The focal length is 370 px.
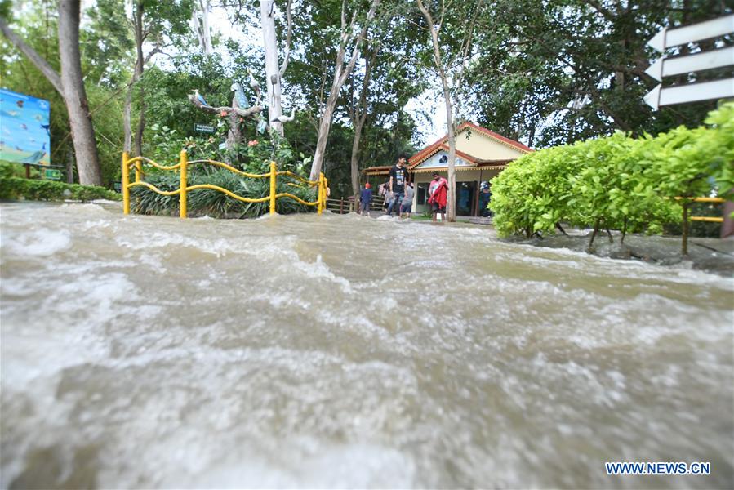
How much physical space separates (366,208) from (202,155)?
20.5 feet

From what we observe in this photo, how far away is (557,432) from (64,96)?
45.4 feet

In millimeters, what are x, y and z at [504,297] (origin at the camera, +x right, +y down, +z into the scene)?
(728, 279, 1965)

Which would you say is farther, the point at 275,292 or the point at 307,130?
the point at 307,130

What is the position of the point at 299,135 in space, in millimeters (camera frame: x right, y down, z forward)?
(-3795, -6150, 20734)

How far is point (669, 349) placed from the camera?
1.34 meters

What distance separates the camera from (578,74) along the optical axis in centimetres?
1094

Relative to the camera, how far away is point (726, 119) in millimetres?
2441

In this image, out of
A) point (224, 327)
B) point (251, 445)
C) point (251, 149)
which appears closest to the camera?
point (251, 445)

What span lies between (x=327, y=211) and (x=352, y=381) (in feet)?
29.1

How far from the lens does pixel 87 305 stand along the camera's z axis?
5.07ft

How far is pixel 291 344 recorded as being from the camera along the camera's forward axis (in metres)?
1.35

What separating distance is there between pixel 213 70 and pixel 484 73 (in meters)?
10.3

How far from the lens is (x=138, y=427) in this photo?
910 mm

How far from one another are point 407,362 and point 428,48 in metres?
12.7

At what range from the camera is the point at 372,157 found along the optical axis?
22.4 meters

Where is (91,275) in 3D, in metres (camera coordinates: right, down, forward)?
(-1.44, 0.16, 1.93)

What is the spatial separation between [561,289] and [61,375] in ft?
7.40

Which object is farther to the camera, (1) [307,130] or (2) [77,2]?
(1) [307,130]

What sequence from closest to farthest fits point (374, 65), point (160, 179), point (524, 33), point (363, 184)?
point (160, 179) → point (524, 33) → point (374, 65) → point (363, 184)

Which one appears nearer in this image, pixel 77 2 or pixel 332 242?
pixel 332 242

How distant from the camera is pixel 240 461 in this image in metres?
0.84

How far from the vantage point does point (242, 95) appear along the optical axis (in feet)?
31.5
